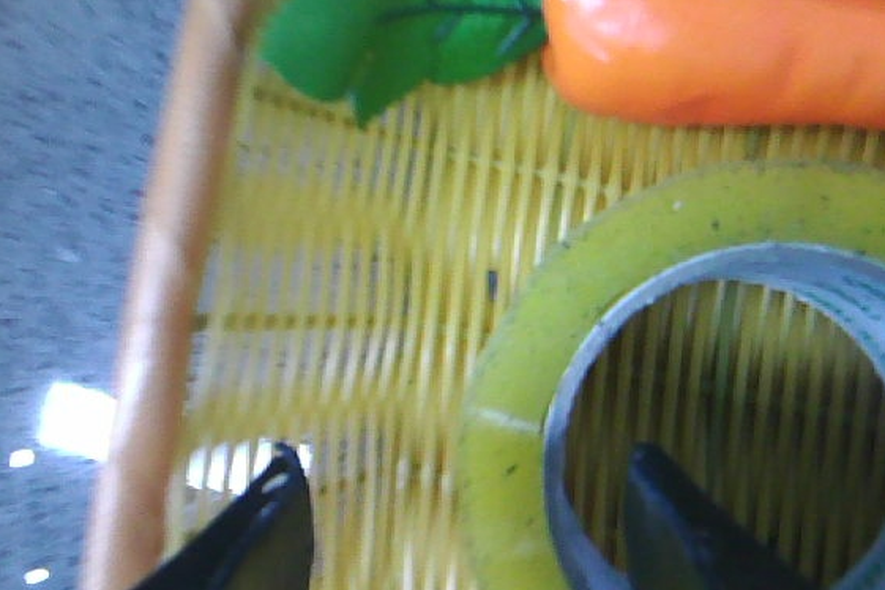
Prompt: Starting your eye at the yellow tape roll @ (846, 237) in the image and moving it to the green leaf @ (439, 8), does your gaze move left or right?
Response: left

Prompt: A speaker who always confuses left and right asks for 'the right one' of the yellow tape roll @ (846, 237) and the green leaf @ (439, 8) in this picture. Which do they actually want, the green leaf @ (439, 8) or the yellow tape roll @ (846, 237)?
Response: the green leaf

